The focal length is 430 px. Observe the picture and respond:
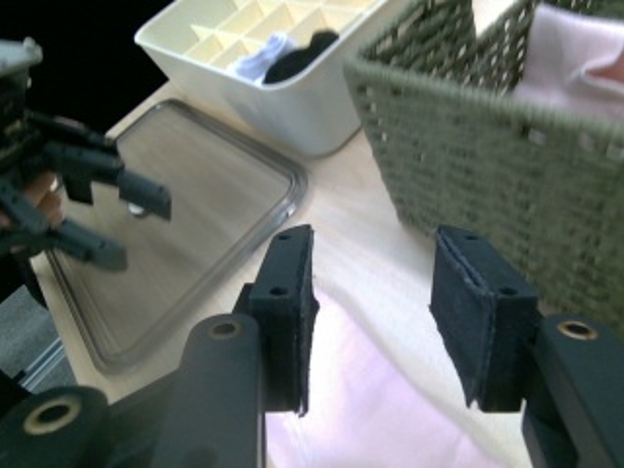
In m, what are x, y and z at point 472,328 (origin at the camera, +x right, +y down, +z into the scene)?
(0.031, 0.018, 0.079)

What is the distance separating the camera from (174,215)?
0.375m

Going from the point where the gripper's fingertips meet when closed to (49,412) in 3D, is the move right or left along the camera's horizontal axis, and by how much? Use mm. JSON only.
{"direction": "left", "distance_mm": 50}

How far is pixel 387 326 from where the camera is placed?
0.772ft

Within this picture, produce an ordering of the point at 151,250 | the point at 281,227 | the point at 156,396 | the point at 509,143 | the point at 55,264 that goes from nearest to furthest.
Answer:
the point at 156,396 → the point at 509,143 → the point at 281,227 → the point at 151,250 → the point at 55,264

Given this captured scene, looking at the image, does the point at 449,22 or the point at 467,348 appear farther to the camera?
the point at 449,22

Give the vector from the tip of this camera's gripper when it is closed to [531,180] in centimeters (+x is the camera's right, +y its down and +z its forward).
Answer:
(6.5, -2.6, 3.9)

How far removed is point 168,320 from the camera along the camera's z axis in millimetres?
302

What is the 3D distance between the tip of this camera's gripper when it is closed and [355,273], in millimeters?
155

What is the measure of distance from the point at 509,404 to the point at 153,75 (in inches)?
47.52

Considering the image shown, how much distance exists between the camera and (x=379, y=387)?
218 millimetres

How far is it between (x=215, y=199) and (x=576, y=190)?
0.931 feet

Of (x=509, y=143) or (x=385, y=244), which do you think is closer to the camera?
(x=509, y=143)

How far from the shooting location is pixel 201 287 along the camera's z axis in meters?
0.308

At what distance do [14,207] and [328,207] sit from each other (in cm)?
18.8

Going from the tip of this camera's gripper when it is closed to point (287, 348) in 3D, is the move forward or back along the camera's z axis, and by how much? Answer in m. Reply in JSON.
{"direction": "back", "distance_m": 0.039}

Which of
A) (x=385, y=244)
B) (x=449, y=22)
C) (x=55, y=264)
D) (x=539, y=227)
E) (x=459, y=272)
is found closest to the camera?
(x=459, y=272)

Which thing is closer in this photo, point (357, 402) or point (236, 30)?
point (357, 402)

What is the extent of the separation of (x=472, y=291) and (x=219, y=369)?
4.9cm

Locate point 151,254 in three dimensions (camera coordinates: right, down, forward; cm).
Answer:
(-13.2, 1.7, 35.7)

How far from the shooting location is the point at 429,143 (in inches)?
7.19

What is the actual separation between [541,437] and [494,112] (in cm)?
10.7

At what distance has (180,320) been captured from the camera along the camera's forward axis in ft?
0.977

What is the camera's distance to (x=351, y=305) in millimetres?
253

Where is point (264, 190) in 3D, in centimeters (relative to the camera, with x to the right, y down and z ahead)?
(-3.8, -3.5, 34.4)

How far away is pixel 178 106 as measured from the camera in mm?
491

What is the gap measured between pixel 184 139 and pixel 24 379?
4.100ft
